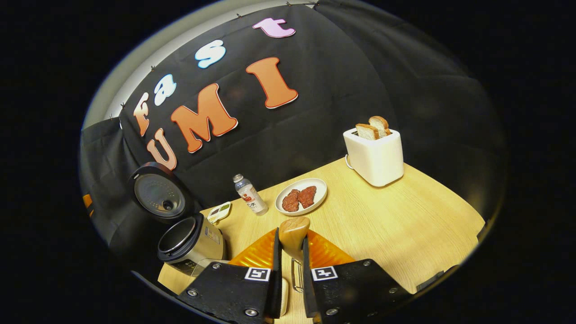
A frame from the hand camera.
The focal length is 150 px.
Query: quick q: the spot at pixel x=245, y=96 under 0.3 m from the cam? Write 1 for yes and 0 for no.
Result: 0
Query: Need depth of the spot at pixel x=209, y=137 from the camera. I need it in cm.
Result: 66.1 cm
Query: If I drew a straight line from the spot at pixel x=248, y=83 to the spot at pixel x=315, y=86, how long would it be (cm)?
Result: 31.6 cm
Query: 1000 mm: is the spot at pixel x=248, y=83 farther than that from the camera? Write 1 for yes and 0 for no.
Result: 0
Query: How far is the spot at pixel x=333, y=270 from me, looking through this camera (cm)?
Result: 5.9 cm
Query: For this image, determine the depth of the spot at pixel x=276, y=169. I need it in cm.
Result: 73.9 cm
